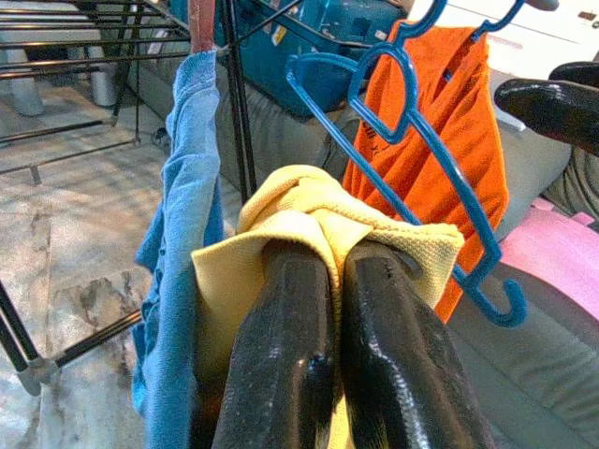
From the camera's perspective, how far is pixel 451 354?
0.199ft

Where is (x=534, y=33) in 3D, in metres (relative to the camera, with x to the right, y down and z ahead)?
(0.454, -0.373, 0.730)

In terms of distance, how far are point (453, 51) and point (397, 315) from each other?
0.53m

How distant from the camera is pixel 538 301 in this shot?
68.2 cm

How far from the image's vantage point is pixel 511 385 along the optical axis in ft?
2.53

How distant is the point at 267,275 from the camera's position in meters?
0.08

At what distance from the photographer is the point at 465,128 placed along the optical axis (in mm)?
454

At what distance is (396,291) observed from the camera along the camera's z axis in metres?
0.07

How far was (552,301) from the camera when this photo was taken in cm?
67.0

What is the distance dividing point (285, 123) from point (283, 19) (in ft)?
0.74

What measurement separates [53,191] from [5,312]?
1.743ft

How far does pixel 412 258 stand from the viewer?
0.09 m

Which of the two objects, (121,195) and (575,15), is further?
(121,195)

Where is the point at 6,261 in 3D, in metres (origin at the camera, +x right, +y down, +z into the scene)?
(-0.696, 0.087, 0.886)

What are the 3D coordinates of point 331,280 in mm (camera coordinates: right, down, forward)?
(6, 11, 74)

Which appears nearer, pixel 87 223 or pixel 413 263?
pixel 413 263

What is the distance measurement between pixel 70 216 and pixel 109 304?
30.7 cm

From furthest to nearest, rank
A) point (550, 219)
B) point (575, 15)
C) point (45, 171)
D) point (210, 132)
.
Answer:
point (45, 171) → point (550, 219) → point (575, 15) → point (210, 132)

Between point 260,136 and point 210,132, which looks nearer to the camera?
point 210,132

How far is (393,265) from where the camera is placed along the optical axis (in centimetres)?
7.4

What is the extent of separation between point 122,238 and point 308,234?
1059 millimetres

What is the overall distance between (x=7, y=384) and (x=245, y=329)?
0.90 m

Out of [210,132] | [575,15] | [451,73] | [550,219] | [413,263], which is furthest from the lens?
[550,219]
